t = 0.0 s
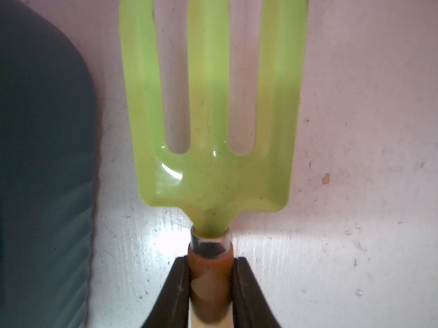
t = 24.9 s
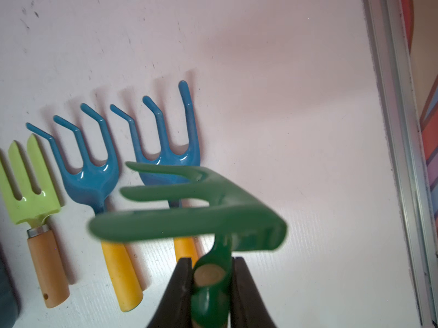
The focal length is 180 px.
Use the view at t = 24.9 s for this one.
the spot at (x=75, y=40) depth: 7 inches
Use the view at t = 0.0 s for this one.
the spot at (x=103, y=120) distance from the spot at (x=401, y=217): 7 inches
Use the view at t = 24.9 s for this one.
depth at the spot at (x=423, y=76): 7 inches
